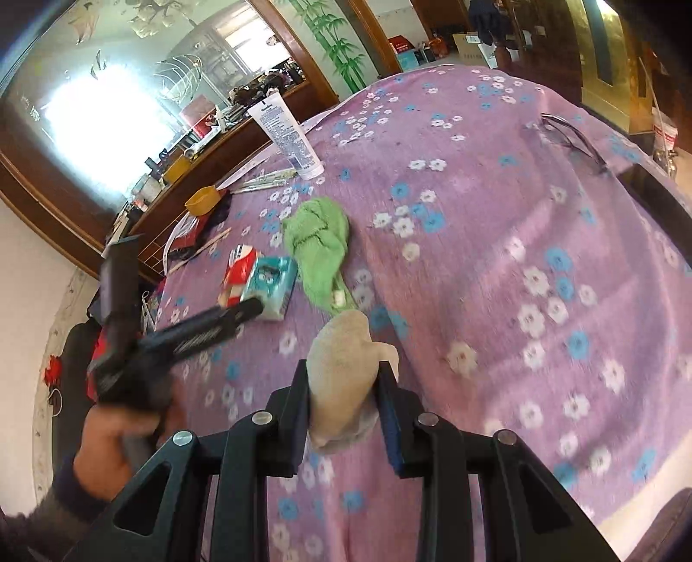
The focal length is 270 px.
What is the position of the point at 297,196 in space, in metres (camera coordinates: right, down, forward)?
(-0.069, -0.163, 0.395)

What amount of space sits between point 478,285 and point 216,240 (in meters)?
0.458

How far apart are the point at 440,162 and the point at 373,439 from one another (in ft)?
1.045

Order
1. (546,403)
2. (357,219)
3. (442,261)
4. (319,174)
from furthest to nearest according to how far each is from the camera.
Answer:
(319,174)
(357,219)
(442,261)
(546,403)

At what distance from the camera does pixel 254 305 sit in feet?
0.793

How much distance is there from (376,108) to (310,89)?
35.1cm

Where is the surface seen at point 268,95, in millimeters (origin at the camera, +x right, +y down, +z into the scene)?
(-212, -594, 585)

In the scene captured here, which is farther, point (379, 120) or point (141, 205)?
point (141, 205)

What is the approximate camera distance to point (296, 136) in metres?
0.346

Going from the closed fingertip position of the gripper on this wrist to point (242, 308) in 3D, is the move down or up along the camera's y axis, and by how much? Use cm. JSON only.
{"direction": "up", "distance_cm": 2.9}

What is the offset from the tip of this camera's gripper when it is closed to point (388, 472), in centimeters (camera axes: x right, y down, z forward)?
(3.3, 8.9, 3.2)

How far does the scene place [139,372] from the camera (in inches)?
5.26

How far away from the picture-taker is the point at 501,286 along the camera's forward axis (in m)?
0.188

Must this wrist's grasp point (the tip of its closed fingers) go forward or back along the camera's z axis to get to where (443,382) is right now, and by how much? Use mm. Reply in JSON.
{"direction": "forward", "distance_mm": 40}

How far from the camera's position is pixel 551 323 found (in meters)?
0.155

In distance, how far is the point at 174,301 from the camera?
1.422ft

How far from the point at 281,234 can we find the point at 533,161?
1.152ft

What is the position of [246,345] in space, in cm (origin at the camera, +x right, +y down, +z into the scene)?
(-11.0, 5.4, 29.1)

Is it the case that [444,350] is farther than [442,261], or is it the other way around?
[442,261]

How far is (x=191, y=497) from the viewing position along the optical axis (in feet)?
0.152

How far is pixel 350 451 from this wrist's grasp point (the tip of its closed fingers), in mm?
98

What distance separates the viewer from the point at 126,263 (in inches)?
5.52

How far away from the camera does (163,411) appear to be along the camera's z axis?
0.518ft

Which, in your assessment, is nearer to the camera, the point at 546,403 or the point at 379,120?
the point at 546,403

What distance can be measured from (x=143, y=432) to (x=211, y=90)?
11.438 ft

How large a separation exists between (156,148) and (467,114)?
11.864 feet

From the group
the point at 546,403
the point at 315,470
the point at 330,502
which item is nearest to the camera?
the point at 546,403
